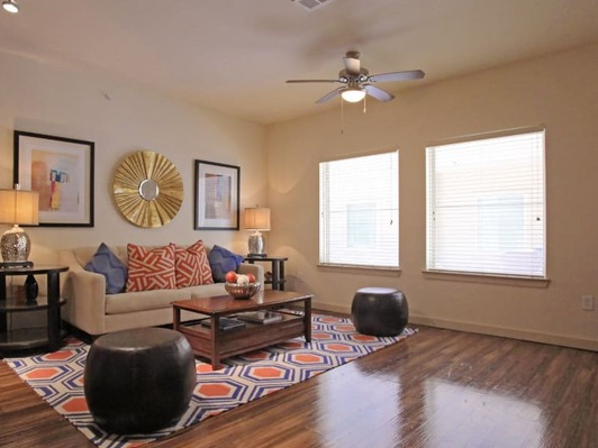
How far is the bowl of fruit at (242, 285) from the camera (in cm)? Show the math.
Edges: (224, 285), (260, 285)
True span ≈ 29.6 cm
Span in the image = 260 - 224 = 36 px
Focal length ≈ 440 px
Distance from the camera = focal length * true span / span in the image = 440 * 29.6 / 36 = 361.8 cm
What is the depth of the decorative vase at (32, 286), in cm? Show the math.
Edges: (30, 274), (32, 302)
True span ≈ 25.3 cm
Span in the image = sqrt((32 - 30)^2 + (302 - 274)^2) = 28 px
Distance from the camera = focal length * true span / span in the image = 440 * 25.3 / 28 = 397.6 cm
